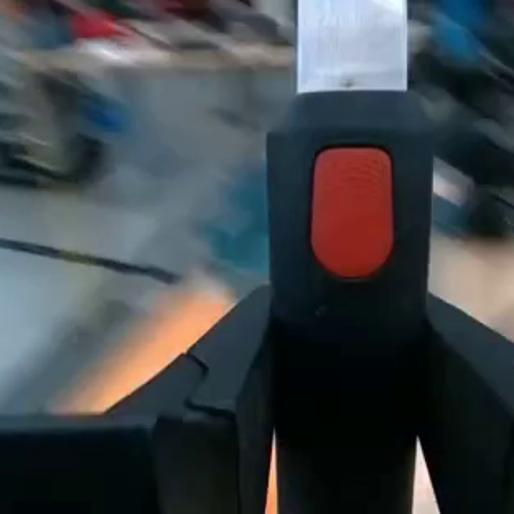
**The orange insert: how long in centimeters?**
The length of the orange insert is about 2.1 centimetres.

**Along the viewing direction, how far away is the orange insert in centimeters?**
The distance between the lens and the orange insert is 8.4 centimetres.

**i need the depth for the silver shaft
Answer in centimeters.**
The silver shaft has a depth from the camera of 10.6 centimetres.

**Tell me how wide the orange insert is. Answer in centimeters.**
The orange insert is roughly 1.3 centimetres across.

**Estimate how far the orange insert at (x=350, y=210) lies from the silver shaft at (x=350, y=4) in the physical scene. Answer in centimeters.**
The estimated distance from the orange insert to the silver shaft is 4.7 centimetres.

